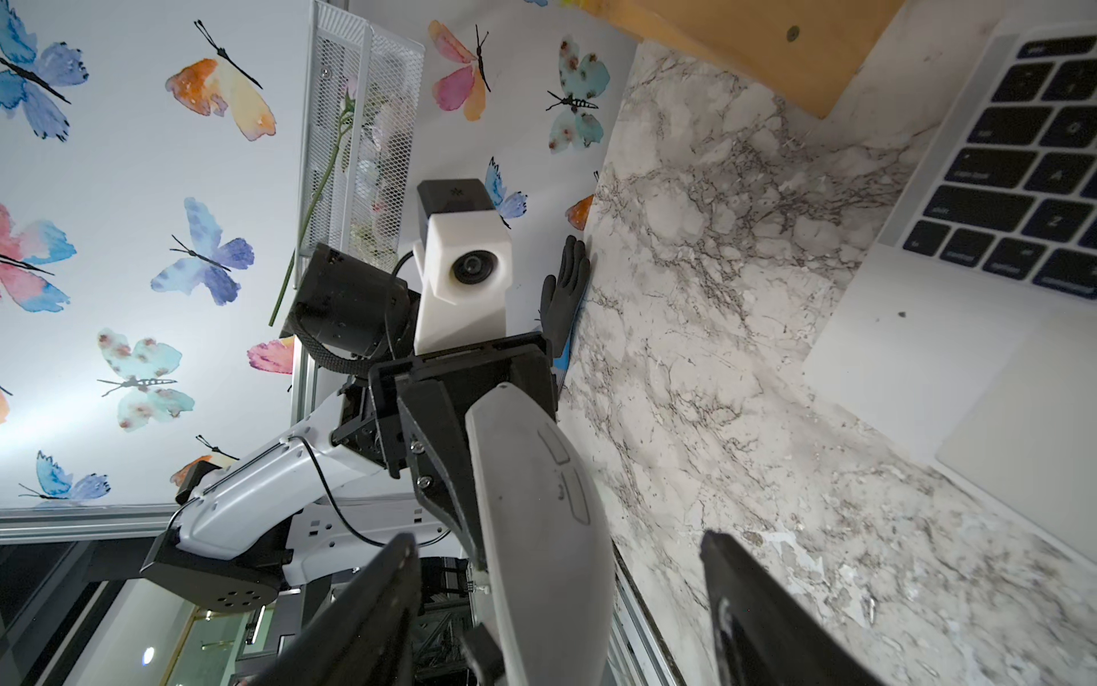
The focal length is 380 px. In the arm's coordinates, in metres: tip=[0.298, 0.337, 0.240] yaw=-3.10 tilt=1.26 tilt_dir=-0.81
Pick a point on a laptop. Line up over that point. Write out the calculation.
Laptop: pixel (954, 351)
Spot straight below the gripper: (982, 527)
Error right in the picture ~ 0.012 m (as if seen from straight overhead; perspective puts the point's pixel left of the landing spot)
Error up in the picture ~ 0.082 m
Picture right, in the arm's axes = (cos(yaw), sin(yaw)) = (cos(-3.10), sin(-3.10)) = (-0.999, -0.042)
Picture up, in the arm's axes = (-sin(yaw), cos(yaw)) = (0.042, -0.999)
Move = error right * picture right + error up * picture up = 0.012 * (-0.999, -0.042) + 0.082 * (0.042, -0.999) = (-0.009, -0.082) m
Goal = tip + move = (0.298, 0.337) + (-0.009, -0.082) = (0.289, 0.255) m
Distance to move = sqrt((-0.009)**2 + (-0.082)**2) = 0.082 m
Lined up already (within 0.02 m)? 0.082 >= 0.02, so no
